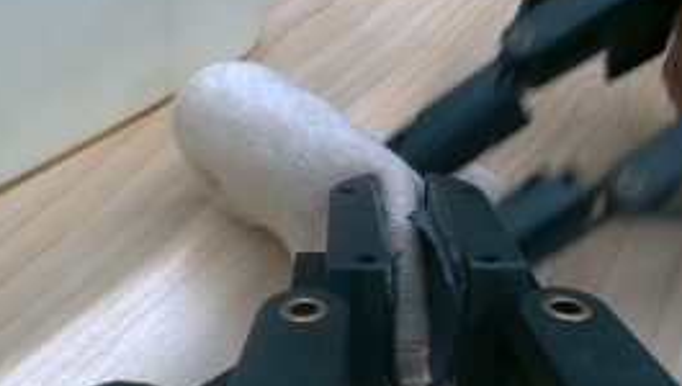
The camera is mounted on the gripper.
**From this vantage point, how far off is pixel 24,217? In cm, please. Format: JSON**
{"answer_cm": 15.0}

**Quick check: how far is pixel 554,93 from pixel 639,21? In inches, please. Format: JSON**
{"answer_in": 3.8}

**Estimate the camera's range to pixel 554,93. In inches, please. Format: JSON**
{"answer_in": 9.0}

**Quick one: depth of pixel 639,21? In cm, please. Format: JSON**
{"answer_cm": 13.4}

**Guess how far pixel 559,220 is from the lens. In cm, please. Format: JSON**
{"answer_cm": 11.8}

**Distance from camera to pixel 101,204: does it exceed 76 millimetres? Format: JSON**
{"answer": true}

